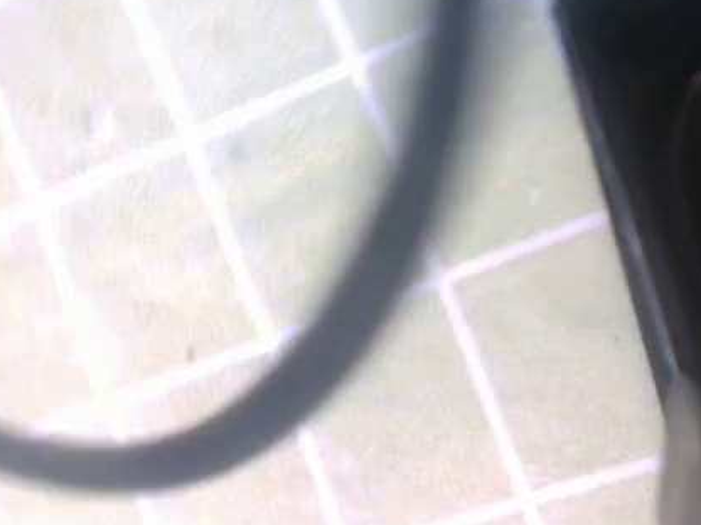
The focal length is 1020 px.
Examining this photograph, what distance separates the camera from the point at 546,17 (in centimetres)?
19.7

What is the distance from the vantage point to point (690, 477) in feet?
0.341

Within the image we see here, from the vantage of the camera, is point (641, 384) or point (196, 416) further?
point (196, 416)

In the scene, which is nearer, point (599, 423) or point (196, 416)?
point (599, 423)

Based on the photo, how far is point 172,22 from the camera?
218 mm

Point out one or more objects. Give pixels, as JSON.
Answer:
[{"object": "cable", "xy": [378, 265]}]

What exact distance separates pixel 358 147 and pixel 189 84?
0.039m

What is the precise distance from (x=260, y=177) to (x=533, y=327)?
0.064 m

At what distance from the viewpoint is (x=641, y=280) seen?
0.190 meters

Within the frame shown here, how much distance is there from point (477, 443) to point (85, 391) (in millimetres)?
86

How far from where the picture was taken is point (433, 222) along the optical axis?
20.4 cm

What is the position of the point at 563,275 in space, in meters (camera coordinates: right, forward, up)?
(0.042, 0.197, -0.002)

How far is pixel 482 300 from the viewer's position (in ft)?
0.661

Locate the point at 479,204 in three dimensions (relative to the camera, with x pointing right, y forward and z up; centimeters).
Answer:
(2.6, 20.1, 1.2)

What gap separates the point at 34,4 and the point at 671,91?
0.447 feet

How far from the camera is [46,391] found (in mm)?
227

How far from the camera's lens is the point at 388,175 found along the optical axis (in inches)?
8.11
